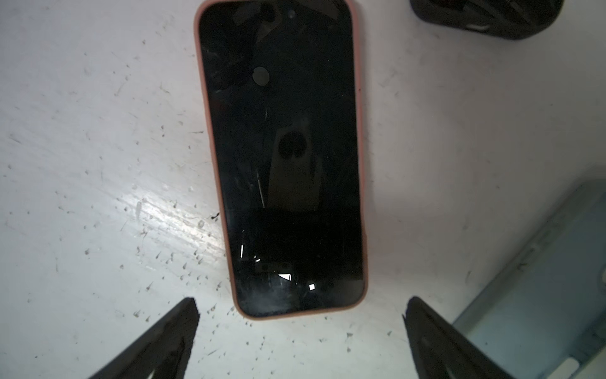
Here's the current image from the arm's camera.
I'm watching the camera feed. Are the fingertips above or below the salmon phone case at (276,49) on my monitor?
below
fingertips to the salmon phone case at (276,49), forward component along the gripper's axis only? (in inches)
2.1 inches
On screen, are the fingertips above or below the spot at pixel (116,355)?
above
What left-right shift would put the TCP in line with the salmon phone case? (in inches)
0.4 inches to the left
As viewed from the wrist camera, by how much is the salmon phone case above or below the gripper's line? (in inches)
3.8 inches up
